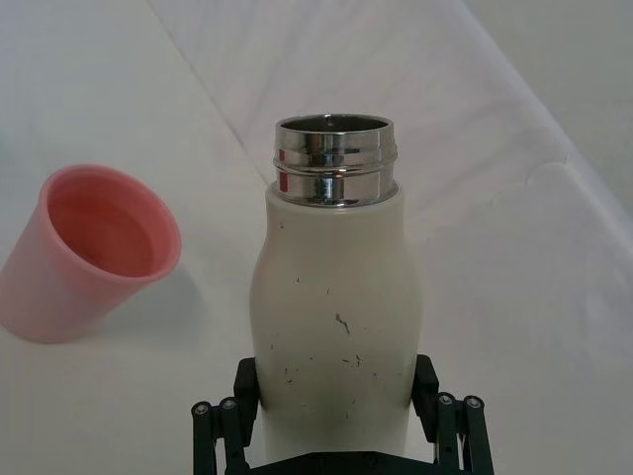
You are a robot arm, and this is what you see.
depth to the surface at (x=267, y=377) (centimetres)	14
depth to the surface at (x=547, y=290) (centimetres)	39
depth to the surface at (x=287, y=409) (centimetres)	14
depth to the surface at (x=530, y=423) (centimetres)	42
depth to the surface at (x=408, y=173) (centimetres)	43
